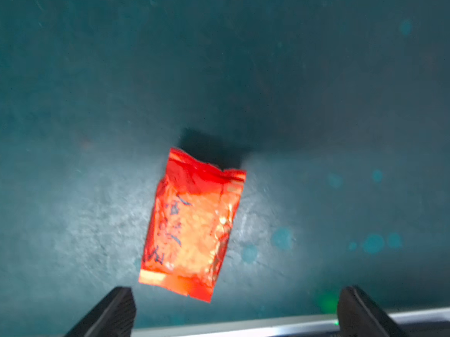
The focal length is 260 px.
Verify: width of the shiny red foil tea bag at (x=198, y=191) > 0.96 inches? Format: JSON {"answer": true}
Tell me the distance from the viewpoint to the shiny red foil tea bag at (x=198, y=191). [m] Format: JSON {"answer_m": 0.174}
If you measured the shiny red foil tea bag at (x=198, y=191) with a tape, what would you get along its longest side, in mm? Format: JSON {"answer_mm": 93}
